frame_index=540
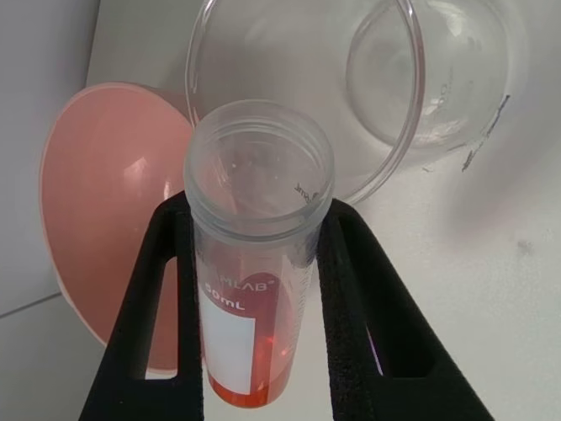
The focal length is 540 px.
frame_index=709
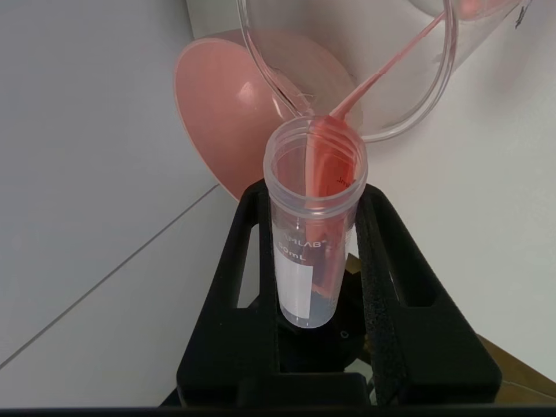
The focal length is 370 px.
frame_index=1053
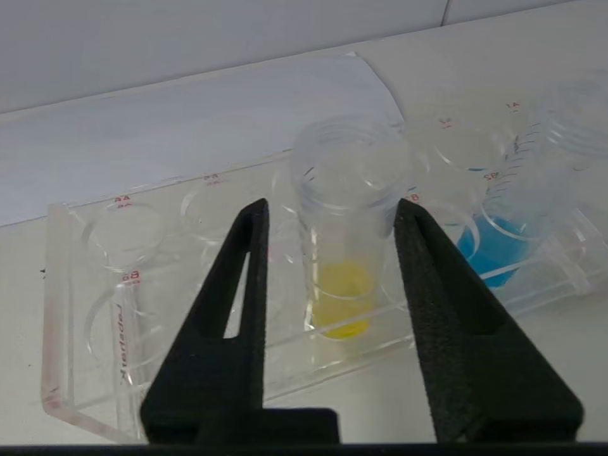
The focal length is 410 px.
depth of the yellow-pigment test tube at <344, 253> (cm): 13
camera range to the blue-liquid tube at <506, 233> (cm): 16
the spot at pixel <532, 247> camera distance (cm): 16
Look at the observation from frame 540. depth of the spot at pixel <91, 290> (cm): 31
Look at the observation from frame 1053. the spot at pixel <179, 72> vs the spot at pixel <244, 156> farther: spot at pixel <179, 72>
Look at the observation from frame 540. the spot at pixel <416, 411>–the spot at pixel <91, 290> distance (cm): 27
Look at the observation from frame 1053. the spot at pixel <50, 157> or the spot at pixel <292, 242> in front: spot at pixel <292, 242>
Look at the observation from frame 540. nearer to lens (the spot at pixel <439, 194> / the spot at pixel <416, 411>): spot at pixel <416, 411>
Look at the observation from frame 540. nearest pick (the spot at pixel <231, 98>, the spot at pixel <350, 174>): spot at pixel <231, 98>
